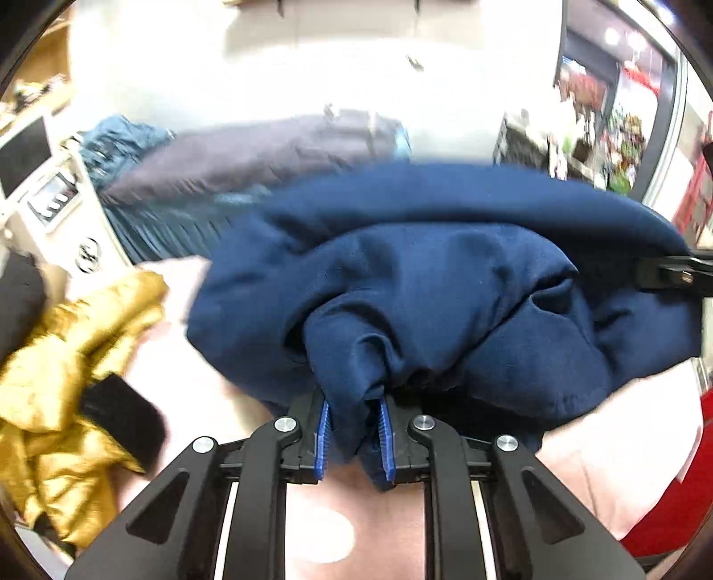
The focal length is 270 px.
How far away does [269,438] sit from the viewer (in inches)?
2.75

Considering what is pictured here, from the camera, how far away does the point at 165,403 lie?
10.94 inches

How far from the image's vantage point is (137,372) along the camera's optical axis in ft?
0.990

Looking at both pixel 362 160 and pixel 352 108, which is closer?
pixel 362 160

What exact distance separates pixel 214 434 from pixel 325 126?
0.928 m

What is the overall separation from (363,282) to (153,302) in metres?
0.418

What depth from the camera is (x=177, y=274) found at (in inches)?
17.26

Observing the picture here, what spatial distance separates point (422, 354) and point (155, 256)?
157.4cm

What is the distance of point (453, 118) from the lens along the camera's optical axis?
3.641ft

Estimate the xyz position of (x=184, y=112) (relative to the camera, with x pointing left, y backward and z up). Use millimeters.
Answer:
(1120, -1186, 1212)

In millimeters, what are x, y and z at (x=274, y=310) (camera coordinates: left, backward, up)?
(33, -107, -4)

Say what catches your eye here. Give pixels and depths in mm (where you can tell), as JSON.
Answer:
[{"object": "shiny golden jacket", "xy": [58, 357]}, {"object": "navy sweatshirt", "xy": [424, 277], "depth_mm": 91}]

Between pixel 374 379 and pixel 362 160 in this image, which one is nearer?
pixel 374 379

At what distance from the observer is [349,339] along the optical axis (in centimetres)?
8.7

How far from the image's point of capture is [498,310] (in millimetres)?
90

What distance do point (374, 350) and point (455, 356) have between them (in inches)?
1.12

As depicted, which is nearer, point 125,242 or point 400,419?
point 400,419

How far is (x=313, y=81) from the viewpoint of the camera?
108.1 centimetres
